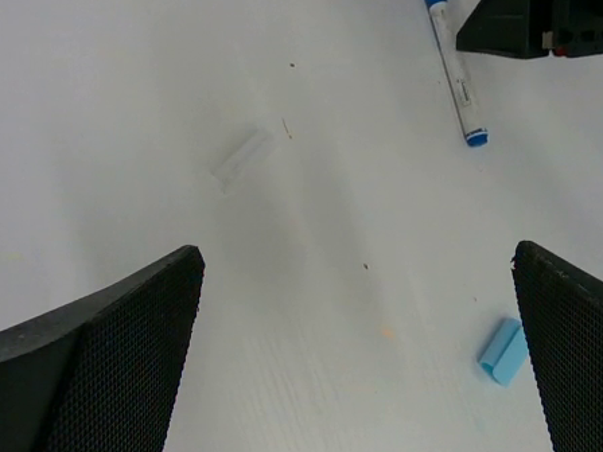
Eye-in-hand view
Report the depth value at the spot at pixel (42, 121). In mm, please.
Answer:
284 mm
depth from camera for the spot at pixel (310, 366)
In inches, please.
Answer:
11.9 in
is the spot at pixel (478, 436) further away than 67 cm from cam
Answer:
no
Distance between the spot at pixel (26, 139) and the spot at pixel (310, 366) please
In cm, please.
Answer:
19.1 cm
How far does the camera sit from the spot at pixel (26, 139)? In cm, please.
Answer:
27.9 cm
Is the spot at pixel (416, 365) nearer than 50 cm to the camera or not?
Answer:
yes
